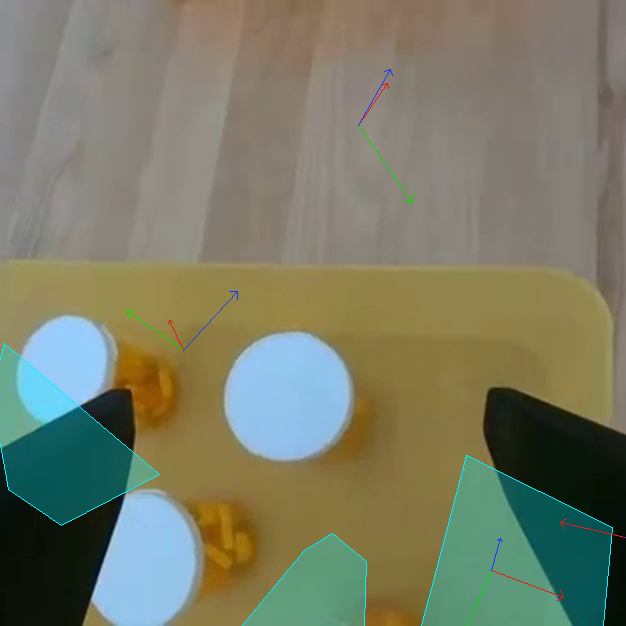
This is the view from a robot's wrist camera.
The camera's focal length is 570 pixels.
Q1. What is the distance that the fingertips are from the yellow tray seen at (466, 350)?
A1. Close to 152 mm.

